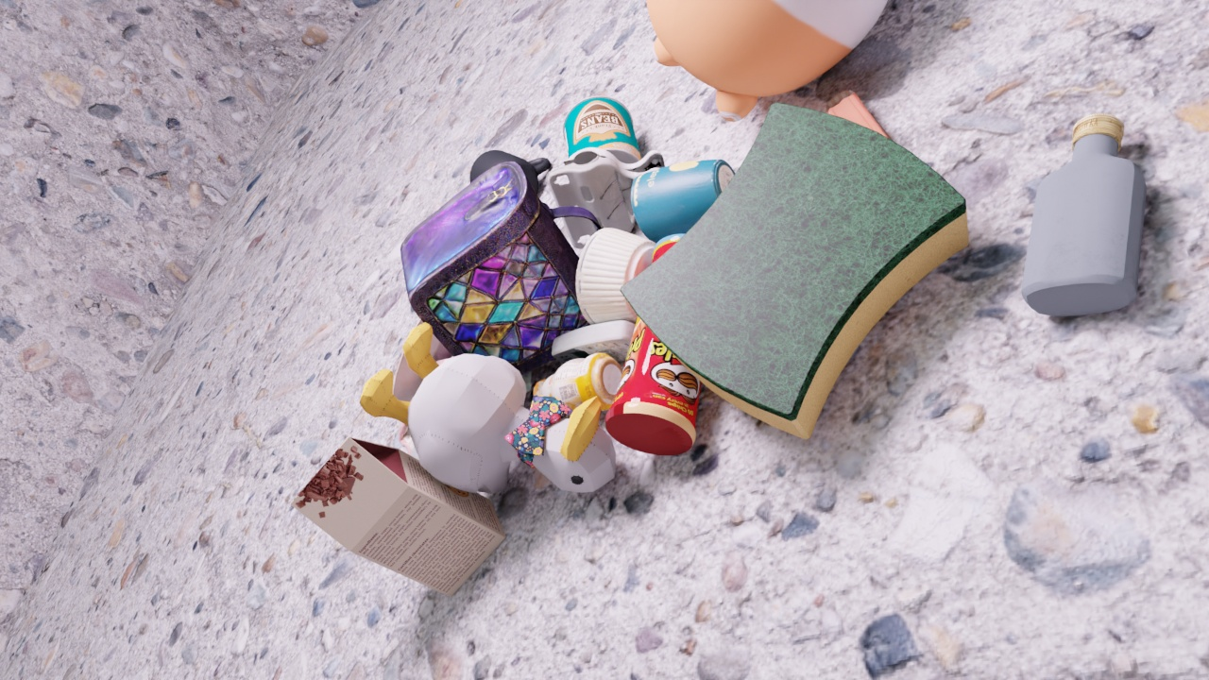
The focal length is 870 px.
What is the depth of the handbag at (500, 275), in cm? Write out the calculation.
Edges: (504, 151), (504, 360)
Actual span ≈ 24.1 cm
Span in pixels = 360 − 151 = 209 px
Depth = focal length × actual span / span in pixels = 870 × 24.1 / 209 = 100.3 cm
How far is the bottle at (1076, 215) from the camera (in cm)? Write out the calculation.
Edges: (1096, 114), (1075, 316)
Actual span ≈ 15.1 cm
Span in pixels = √((1096 − 1075)² + (316 − 114)²) = 203 px
Depth = focal length × actual span / span in pixels = 870 × 15.1 / 203 = 64.7 cm
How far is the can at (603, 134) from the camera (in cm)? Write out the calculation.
Edges: (563, 131), (635, 131)
Actual span ≈ 9.5 cm
Span in pixels = 635 − 563 = 72 px
Depth = focal length × actual span / span in pixels = 870 × 9.5 / 72 = 114.8 cm
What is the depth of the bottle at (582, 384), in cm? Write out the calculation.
Edges: (535, 384), (618, 386)
Actual span ≈ 9.2 cm
Span in pixels = √((618 − 535)² + (386 − 384)²) = 83 px
Depth = focal length × actual span / span in pixels = 870 × 9.2 / 83 = 96.4 cm
